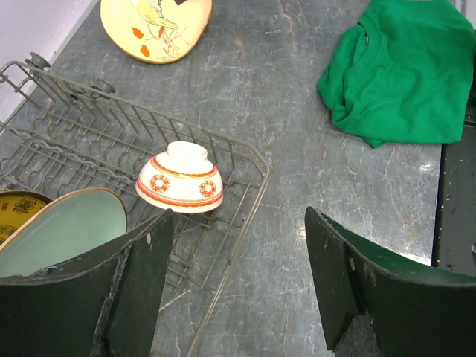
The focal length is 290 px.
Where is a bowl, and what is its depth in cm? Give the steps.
Location: (179, 180)
Edges: (138, 177), (220, 177)
Size in the image = 220 - 138 = 82 px
True size ≈ 9.9 cm
Distance from the camera = focal length × true size / size in the image = 290 × 9.9 / 82 = 35.0 cm
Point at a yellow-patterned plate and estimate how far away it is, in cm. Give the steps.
Location: (158, 31)
Edges: (106, 31), (203, 31)
Size in the image = 203 - 106 = 97 px
True size ≈ 17.3 cm
Distance from the camera = focal length × true size / size in the image = 290 × 17.3 / 97 = 51.7 cm
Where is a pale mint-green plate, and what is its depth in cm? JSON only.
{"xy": [85, 219], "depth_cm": 31.3}
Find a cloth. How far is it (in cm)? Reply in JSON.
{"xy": [396, 82], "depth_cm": 46.1}
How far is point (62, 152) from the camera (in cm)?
47.3
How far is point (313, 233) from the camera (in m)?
0.13
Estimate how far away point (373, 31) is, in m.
0.49
